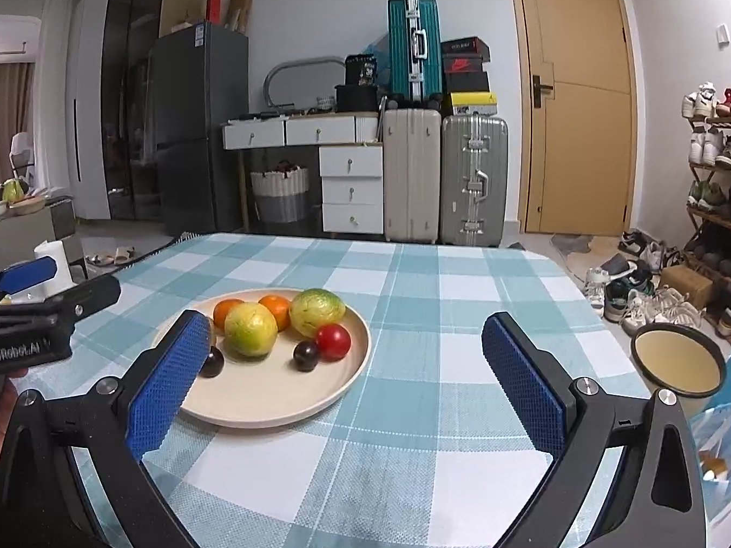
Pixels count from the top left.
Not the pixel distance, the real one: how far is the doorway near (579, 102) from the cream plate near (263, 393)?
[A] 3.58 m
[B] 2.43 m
[B]
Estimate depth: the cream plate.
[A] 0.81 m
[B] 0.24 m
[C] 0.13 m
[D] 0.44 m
[B]
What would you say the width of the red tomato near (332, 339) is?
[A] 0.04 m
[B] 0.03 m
[B]
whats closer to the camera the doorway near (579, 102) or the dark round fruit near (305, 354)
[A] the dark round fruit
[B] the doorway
[A]
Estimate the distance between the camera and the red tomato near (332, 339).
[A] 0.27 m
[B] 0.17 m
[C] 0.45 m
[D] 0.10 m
[A]
